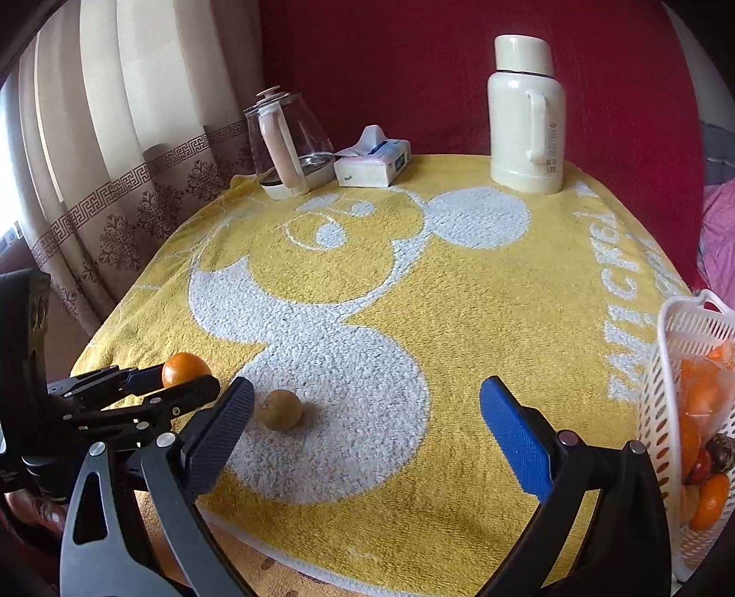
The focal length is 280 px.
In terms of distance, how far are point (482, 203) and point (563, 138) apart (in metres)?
0.189

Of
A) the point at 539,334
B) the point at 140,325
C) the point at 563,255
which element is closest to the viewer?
the point at 539,334

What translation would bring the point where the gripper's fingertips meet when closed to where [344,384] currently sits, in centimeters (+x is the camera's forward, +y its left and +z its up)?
(5.9, 1.4, -2.0)

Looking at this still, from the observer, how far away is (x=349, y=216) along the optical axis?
0.348m

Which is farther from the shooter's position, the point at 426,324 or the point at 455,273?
the point at 455,273

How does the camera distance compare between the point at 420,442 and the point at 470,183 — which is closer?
the point at 420,442

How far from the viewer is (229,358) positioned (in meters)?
0.224

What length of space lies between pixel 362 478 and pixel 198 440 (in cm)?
10.3

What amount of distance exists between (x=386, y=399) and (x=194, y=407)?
12.3 cm

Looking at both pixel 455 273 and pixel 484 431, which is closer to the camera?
pixel 484 431

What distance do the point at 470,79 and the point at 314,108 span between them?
57.5cm

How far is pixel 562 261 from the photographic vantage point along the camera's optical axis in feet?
0.760

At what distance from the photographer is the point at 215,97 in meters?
0.651

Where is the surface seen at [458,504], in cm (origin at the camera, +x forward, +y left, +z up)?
(11.5, -5.0, -10.8)

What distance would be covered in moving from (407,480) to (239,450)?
0.360 feet

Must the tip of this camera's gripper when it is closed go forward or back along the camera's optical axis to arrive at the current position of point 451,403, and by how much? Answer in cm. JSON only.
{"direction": "forward", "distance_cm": 3.3}

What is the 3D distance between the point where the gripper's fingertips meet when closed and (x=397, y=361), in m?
0.069

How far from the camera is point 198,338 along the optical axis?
250 millimetres

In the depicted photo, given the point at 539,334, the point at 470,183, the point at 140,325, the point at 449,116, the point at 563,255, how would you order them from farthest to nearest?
the point at 449,116 > the point at 470,183 > the point at 140,325 > the point at 563,255 > the point at 539,334

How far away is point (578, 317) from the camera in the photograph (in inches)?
7.19

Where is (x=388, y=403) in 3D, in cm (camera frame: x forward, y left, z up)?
(17.1, -1.6, -6.5)

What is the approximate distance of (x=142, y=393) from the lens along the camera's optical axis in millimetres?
154

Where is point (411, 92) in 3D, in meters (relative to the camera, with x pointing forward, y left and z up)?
(0.732, -0.155, 0.682)

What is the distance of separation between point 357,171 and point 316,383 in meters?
0.353

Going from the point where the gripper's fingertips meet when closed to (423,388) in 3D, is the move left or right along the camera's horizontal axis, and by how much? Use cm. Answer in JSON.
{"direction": "right", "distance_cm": 3.7}

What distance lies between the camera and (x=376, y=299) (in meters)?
0.243

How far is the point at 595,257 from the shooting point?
0.735 ft
